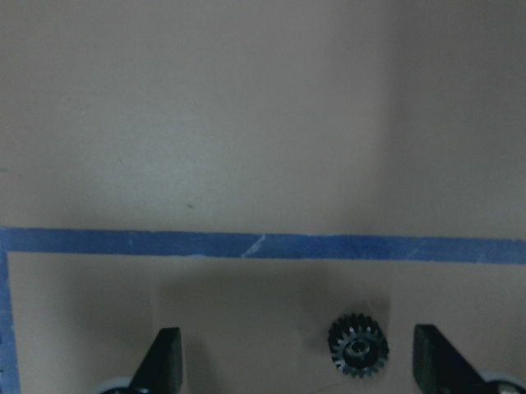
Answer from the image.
(1) The bearing gear closer than 0.05 m to the fingertips?
A: No
B: Yes
Solution: B: Yes
